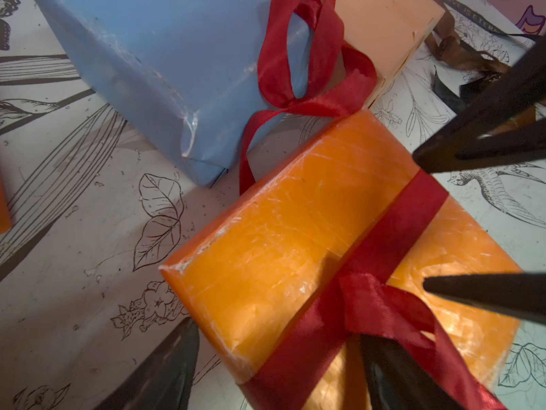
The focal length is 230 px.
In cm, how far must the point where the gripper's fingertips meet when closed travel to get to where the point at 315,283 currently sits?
2.3

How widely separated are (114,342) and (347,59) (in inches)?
8.70

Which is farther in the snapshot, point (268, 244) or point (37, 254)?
point (37, 254)

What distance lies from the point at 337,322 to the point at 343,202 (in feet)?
0.164

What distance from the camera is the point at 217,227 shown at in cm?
9.8

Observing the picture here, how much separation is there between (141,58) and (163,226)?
0.326 feet

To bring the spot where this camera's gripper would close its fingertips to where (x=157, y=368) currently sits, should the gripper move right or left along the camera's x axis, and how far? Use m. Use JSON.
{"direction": "left", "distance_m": 0.036}

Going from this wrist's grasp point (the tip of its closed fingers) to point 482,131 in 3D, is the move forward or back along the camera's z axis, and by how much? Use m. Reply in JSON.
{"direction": "back", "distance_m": 0.020}

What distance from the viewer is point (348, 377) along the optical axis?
3.50 inches

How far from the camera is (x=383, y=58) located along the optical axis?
173 millimetres

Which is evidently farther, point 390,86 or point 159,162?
point 390,86

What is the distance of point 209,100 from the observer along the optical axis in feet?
0.377

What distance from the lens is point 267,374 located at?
8.5 cm

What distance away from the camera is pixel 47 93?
183mm

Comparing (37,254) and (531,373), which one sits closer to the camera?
(37,254)

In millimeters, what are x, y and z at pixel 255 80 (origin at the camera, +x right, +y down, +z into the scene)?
(-10, -66, 130)

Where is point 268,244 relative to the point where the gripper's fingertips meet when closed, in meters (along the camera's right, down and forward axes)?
(-0.005, -0.033, 0.002)

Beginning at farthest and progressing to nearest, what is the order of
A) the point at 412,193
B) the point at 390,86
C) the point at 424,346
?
the point at 390,86 > the point at 412,193 > the point at 424,346

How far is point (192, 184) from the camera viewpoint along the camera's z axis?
0.181m

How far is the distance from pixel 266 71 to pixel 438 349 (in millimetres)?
142

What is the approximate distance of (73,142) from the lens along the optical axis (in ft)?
0.574

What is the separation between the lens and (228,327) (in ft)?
0.287

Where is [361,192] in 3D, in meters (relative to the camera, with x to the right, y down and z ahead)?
(0.044, -0.006, 0.114)

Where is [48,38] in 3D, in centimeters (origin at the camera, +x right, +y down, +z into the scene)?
(-18.9, -13.2, 19.7)

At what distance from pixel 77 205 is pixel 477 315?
0.242 meters

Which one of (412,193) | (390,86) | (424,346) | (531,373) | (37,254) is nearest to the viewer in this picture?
(424,346)

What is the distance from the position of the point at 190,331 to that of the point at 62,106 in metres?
0.201
